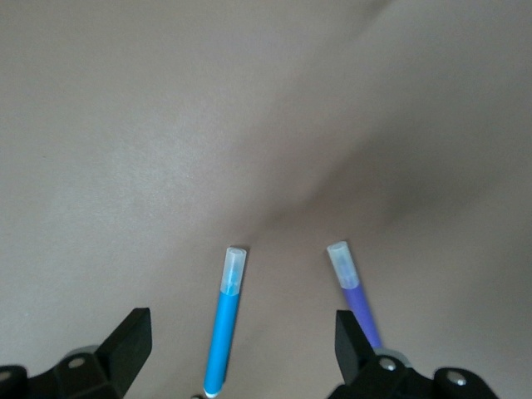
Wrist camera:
Q: Up or down, and how much, to bring the fingers in line with the marker seen at (235, 255) in the wrist camera picture, in millimetres? Roughly is fine.
A: up by 7 millimetres
Q: How much more must the gripper move forward for its fingers to be level with the marker seen at (235, 255)?
[A] 55 millimetres [B] 215 millimetres [C] 87 millimetres [D] 137 millimetres
A: C
Q: How far left/right must the TCP travel to sit in line with the marker seen at (235, 255), in millimetres? Roughly is fine.
A: left by 13 millimetres
